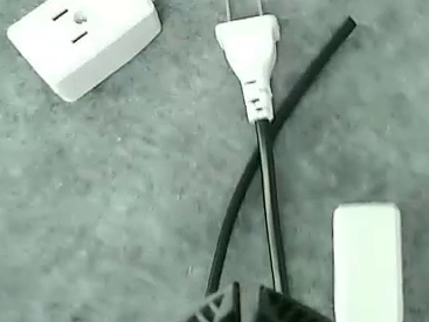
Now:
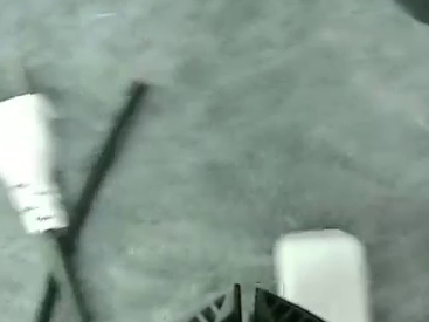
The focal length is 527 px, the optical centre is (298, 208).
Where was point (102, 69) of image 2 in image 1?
[319, 9]
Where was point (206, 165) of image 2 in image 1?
[389, 94]
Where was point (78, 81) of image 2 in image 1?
[300, 16]
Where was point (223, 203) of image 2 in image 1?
[398, 126]
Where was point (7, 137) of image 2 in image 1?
[243, 45]
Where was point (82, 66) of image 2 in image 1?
[304, 5]
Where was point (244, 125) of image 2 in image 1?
[426, 67]
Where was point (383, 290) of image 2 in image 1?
out of view
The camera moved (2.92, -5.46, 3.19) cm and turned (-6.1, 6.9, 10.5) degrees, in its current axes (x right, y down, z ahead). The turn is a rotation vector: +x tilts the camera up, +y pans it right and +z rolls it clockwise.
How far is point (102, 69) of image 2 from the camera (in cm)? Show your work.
Match in image 1: (319, 9)
Lens distortion: small
With the camera's turn undone = (319, 9) rotated by (6.1, -6.9, -10.5) degrees = (211, -54)
Parallax in y = -54 - 69 = -123 px
Pixels from centre = -54 - 208 = -262 px
Depth = (focal length * move down - pixels from centre * move ahead) / parallax = (527 * (-5.46) - (-262) * 3.19) / (-123) = (-2877.42 - (-835.78)) / (-123) = -2041.64 / (-123) = 16.6 cm
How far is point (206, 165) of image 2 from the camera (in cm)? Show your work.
Match in image 1: (389, 94)
Lens distortion: small
With the camera's turn undone = (389, 94) rotated by (6.1, -6.9, -10.5) degrees = (299, 26)
Parallax in y = 26 - 165 = -139 px
Pixels from centre = 26 - 208 = -182 px
Depth = (focal length * move down - pixels from centre * move ahead) / parallax = (527 * (-5.46) - (-182) * 3.19) / (-139) = (-2877.42 - (-580.58)) / (-139) = -2296.84 / (-139) = 16.5 cm
